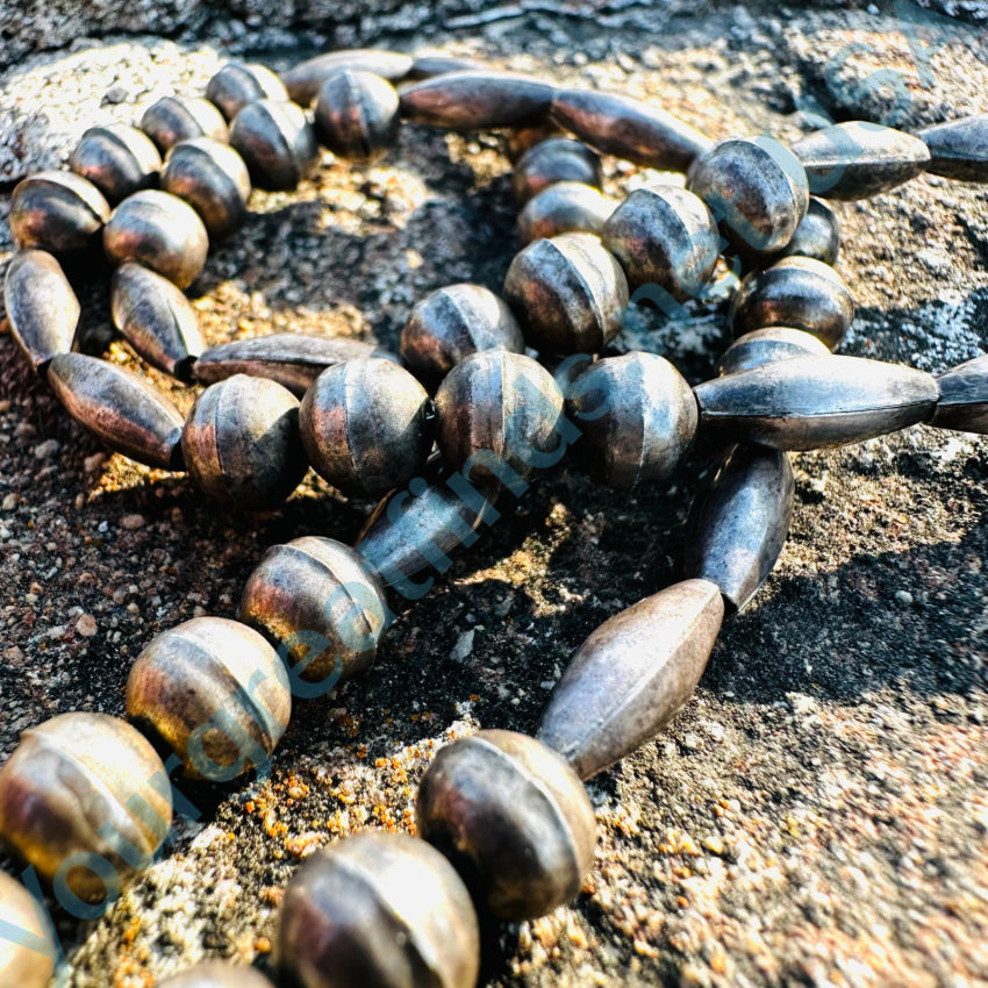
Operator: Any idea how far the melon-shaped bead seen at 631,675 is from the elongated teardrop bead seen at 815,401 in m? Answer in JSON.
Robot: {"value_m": 0.021}
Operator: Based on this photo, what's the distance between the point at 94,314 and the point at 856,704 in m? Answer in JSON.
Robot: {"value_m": 0.060}
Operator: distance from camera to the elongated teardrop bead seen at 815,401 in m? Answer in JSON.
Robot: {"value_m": 0.083}
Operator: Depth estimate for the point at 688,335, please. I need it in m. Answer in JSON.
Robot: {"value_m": 0.102}
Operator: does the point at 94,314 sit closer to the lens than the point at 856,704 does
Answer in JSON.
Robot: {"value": false}
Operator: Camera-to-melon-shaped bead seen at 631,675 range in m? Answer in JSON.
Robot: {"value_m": 0.075}
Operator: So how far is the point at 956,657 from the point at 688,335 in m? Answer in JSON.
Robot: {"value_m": 0.033}
